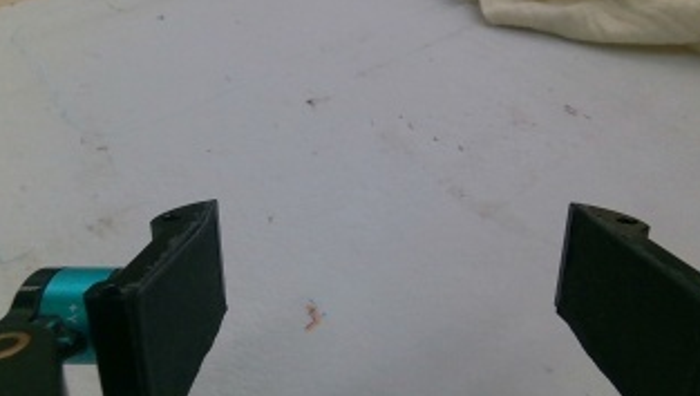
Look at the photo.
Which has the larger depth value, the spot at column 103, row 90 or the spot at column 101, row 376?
The spot at column 103, row 90

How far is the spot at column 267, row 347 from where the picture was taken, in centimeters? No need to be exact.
Approx. 18 cm

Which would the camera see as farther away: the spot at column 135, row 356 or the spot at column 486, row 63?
The spot at column 486, row 63

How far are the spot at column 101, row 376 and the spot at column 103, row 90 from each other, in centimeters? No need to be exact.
Approx. 26 cm

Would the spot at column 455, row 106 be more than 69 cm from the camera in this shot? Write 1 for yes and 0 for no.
0

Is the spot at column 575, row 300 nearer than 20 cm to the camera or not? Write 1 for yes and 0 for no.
1

